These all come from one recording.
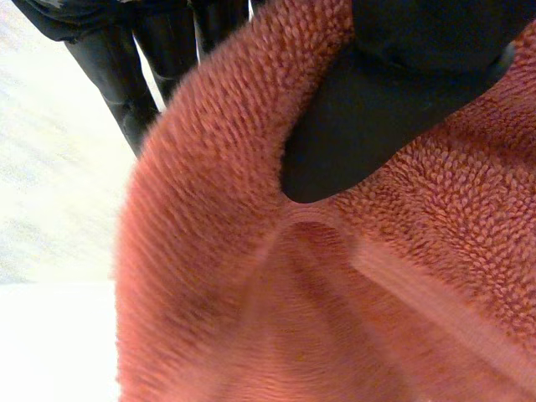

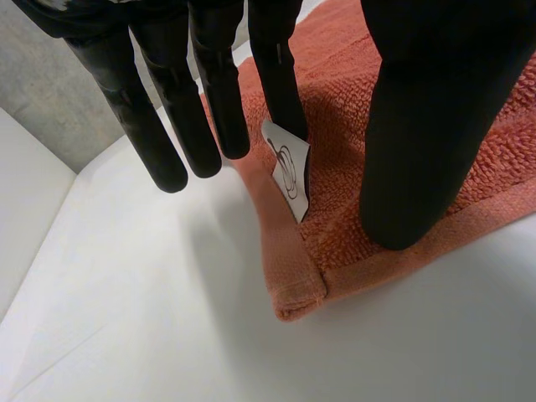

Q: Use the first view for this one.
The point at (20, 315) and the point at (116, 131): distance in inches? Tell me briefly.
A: That's roughly 12.0 in.
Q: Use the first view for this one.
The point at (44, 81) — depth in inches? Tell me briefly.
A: Approximately 19.9 in.
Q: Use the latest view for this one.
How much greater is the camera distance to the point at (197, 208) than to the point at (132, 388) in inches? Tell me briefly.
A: My estimate is 3.5 in.
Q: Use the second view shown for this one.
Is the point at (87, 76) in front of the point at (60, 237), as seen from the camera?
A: No.
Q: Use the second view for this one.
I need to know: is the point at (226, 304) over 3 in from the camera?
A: Yes.
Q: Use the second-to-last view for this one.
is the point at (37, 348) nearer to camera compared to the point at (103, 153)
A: Yes.
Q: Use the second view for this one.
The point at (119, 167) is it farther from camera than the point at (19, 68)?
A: No.
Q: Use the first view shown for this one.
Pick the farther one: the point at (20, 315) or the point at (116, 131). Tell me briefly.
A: The point at (116, 131) is further.
